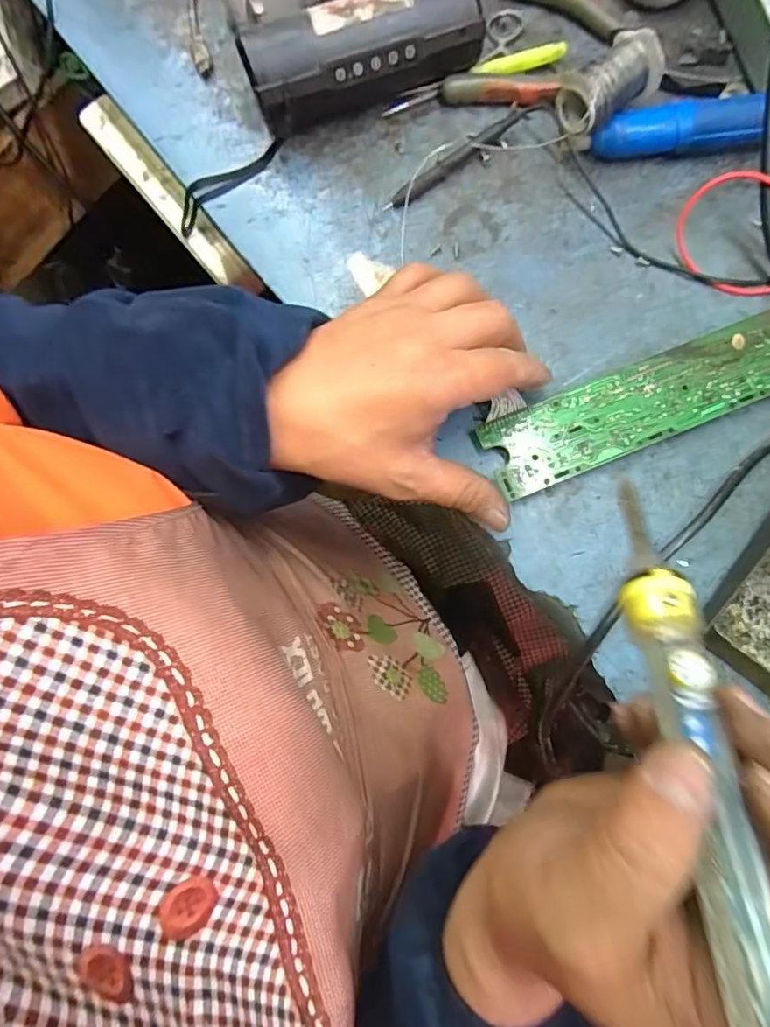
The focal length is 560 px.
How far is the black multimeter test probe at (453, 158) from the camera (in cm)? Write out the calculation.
Endpoints: (390, 203), (532, 107)
True size ≈ 11.3 cm
Size in the image = √((532 − 390)² + (203 − 107)²) = 171 px
Depth = focal length × true size ÷ size in the image = 560 × 11.3 ÷ 171 = 37.0 cm
